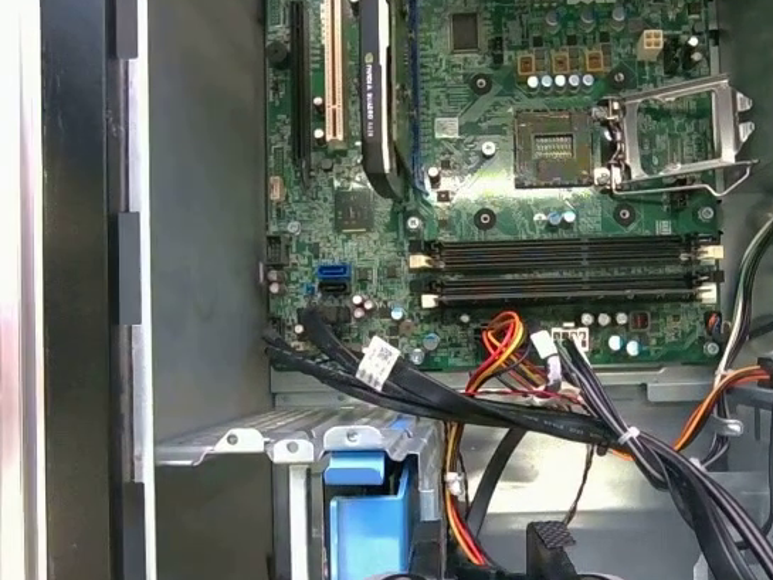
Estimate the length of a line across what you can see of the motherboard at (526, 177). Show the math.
Actual span ≈ 23.6 cm
Edges: (268, 177), (714, 177)
Apparent span = 714 - 268 = 446 px
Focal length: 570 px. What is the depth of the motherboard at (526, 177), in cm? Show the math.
Depth = focal length × actual span / apparent span = 570 × 23.6 / 446 = 30.2 cm
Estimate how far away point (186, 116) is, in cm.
22.3
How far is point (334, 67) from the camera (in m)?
0.301
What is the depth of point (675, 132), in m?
0.301
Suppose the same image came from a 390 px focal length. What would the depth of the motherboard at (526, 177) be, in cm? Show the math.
Depth = focal length × actual span / apparent span = 390 × 23.6 / 446 = 20.6 cm
